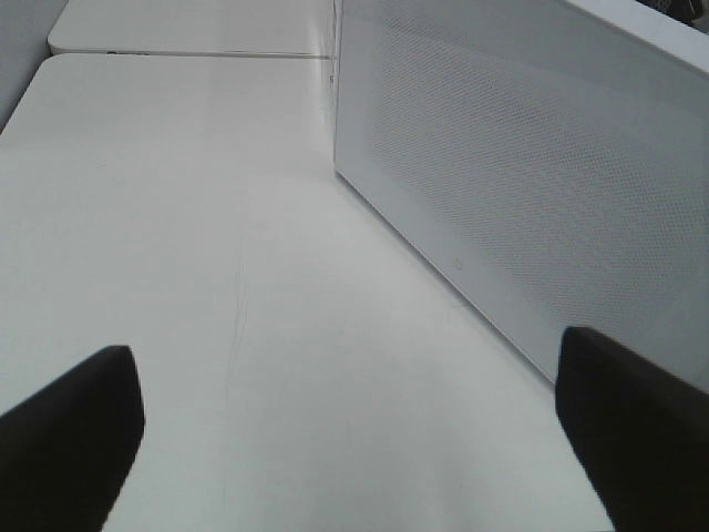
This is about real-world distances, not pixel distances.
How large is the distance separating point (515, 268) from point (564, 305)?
0.041m

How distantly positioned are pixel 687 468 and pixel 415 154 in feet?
1.148

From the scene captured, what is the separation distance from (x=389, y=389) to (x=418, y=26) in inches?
9.73

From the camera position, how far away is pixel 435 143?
1.279 feet

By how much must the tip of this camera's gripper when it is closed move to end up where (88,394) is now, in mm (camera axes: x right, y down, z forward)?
(-47, -5, -22)

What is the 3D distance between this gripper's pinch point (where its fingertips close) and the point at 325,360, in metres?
0.286

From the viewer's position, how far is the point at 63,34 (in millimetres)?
702

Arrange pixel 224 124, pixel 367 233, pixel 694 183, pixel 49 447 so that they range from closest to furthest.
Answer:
pixel 49 447
pixel 694 183
pixel 367 233
pixel 224 124

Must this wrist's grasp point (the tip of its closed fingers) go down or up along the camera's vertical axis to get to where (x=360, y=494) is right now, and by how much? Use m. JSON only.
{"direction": "down", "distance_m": 0.124}

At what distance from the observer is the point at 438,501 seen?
0.337 metres

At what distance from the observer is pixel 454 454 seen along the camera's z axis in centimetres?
35.7

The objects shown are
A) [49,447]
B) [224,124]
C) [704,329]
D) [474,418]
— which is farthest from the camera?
[224,124]

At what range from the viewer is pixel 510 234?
0.363 m

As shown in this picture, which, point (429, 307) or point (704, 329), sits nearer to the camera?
point (704, 329)

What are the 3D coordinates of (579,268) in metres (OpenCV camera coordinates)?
(0.134, 0.016, 0.323)

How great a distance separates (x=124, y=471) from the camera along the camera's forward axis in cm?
11.2

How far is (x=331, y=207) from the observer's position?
1.677 feet

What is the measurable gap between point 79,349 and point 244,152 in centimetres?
24.9

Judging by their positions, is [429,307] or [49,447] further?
[429,307]

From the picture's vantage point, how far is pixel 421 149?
1.338 ft

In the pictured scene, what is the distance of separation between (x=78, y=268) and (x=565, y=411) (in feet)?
1.399

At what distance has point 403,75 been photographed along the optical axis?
39.1 centimetres

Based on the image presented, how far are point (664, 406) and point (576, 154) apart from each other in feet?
0.757

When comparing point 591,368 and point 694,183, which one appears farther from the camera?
point 694,183

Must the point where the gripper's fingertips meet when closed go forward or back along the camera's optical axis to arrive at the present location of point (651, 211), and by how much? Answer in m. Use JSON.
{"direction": "forward", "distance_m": 0.148}

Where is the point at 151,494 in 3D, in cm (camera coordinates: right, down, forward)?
(-12.1, 15.3, 33.3)

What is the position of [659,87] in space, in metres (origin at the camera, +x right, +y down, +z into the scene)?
(0.134, -0.068, 0.241)
